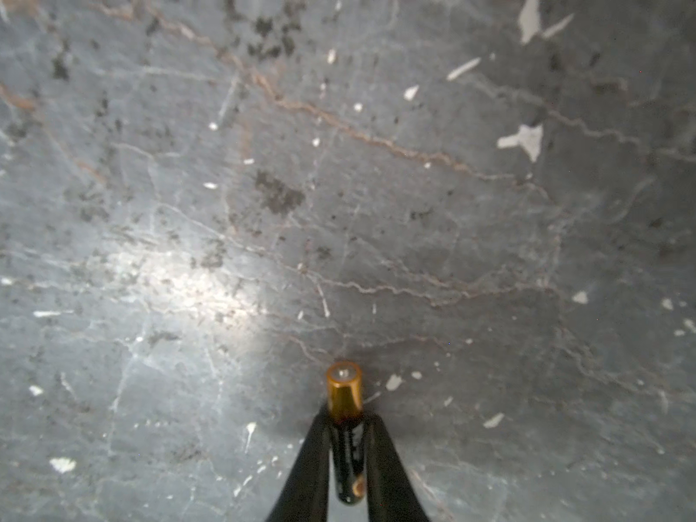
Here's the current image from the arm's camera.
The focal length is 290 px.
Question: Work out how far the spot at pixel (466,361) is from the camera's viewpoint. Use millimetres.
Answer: 90 millimetres.

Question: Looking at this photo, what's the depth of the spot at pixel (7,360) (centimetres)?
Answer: 8.7 centimetres.

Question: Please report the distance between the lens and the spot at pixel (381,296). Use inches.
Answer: 3.3 inches.

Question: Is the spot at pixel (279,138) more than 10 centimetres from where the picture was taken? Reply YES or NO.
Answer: NO.

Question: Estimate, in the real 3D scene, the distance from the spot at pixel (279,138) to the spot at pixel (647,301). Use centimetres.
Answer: 11.3 centimetres.

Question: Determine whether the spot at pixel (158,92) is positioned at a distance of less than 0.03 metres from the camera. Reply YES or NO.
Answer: NO.

